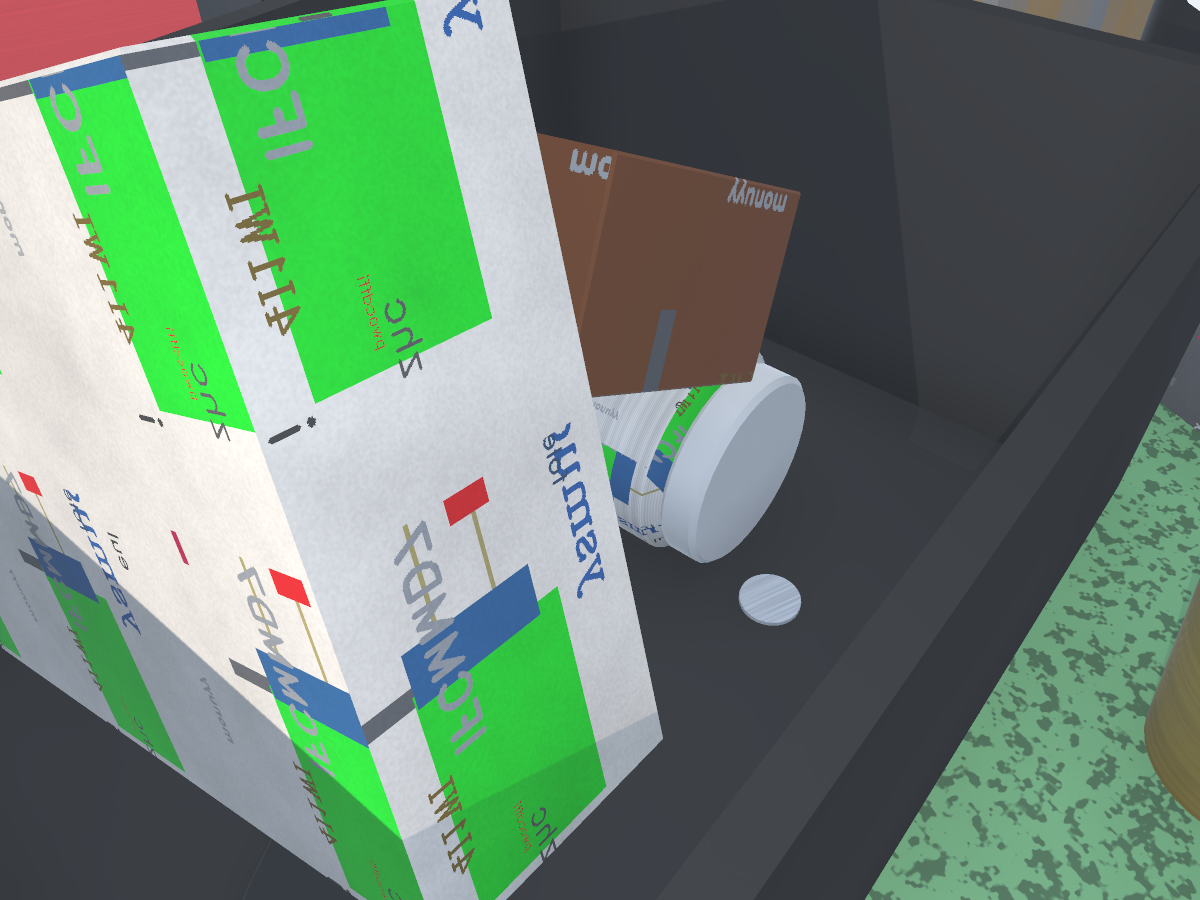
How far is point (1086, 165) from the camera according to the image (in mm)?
347

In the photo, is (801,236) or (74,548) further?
(801,236)

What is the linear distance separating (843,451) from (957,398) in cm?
5.5

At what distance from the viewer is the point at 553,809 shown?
19.1 cm

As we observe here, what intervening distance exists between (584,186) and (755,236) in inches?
2.84

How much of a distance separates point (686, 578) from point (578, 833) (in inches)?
4.19

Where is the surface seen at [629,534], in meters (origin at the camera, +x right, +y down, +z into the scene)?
(0.011, 0.033, 0.394)

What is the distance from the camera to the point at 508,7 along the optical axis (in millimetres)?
157

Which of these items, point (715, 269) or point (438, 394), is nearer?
point (438, 394)

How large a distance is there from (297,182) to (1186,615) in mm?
287

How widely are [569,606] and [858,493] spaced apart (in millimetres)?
249

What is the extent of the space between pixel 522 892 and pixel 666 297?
6.89 inches

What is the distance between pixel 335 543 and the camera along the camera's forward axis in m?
0.146

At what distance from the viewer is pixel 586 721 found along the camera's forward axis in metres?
0.195

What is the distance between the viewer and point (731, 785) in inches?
12.48

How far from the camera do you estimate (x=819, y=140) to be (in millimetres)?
408

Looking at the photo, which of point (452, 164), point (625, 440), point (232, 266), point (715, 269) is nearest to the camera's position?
point (232, 266)

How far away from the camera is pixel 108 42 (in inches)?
60.71

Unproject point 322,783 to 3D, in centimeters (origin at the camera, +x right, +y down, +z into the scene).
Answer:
(-4.8, 5.8, 17.6)

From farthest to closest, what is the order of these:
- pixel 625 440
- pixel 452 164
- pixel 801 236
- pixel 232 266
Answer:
pixel 801 236, pixel 625 440, pixel 452 164, pixel 232 266

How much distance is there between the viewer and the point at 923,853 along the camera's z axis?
0.304 meters

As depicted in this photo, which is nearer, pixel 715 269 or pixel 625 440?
pixel 715 269

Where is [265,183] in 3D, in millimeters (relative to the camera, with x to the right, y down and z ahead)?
(-43, -34, 131)
